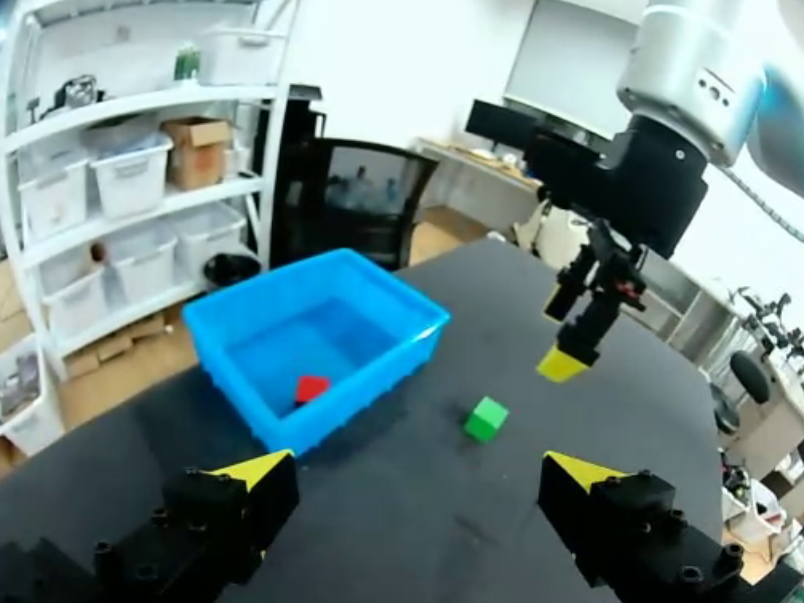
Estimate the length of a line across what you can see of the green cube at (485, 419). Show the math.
Physical span ≈ 4.5 cm
Edges: (472, 437), (498, 402)
Span in pixels = √((498 - 472)² + (437 - 402)²) = 44 px
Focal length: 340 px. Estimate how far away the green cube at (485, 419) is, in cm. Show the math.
Distance from the camera = focal length · physical span / span in pixels = 340 · 4.5 / 44 = 34.8 cm
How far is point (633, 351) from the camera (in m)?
0.59
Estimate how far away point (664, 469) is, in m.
0.36
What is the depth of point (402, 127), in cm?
237.0
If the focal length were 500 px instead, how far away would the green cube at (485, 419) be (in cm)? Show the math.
Distance from the camera = focal length · physical span / span in pixels = 500 · 4.5 / 44 = 51.1 cm
